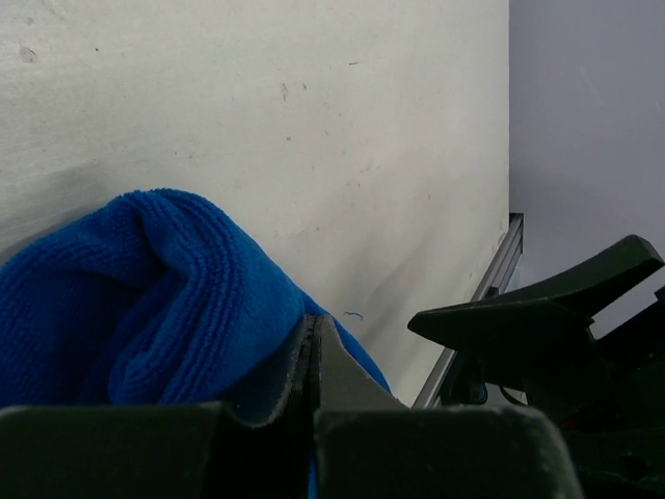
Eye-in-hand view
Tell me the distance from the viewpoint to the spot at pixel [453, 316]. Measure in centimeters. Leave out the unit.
22
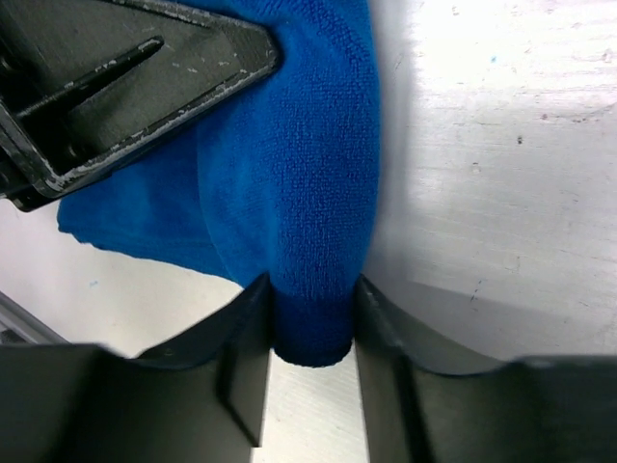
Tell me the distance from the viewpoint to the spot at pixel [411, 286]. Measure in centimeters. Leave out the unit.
14
